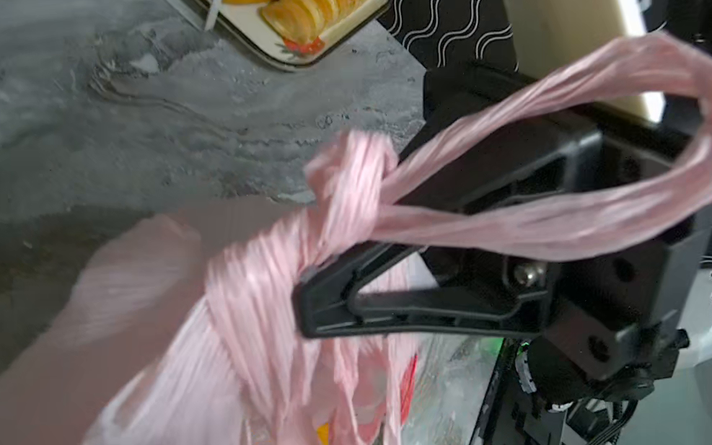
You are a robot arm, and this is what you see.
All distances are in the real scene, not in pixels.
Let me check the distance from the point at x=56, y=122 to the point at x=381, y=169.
33.5 cm

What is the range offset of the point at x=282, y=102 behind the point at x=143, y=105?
7.0 cm

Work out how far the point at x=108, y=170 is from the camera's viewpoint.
37.3 cm

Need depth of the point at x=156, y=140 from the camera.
40.0 cm

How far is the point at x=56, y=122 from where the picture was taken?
37.2 cm

